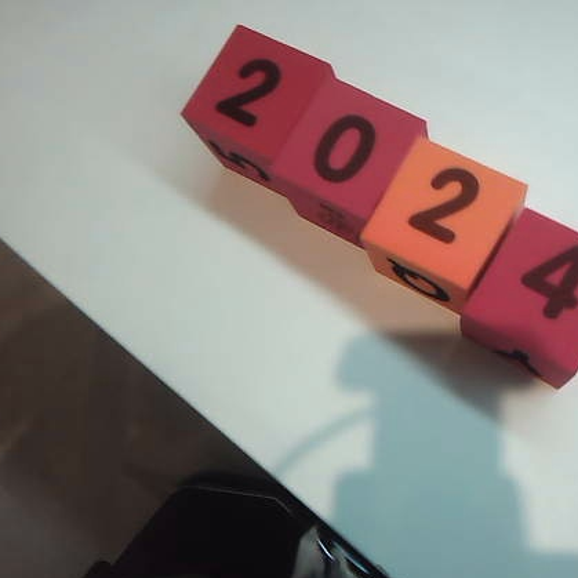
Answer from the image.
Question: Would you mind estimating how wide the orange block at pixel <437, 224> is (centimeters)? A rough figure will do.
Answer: Roughly 5 centimeters.

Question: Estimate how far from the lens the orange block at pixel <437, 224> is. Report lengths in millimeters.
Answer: 256 millimeters, roughly.

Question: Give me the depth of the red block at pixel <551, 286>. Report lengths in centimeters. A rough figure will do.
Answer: The depth is 24 centimeters.

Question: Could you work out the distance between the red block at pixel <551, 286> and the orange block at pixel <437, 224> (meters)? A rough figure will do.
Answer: Around 0.05 meters.

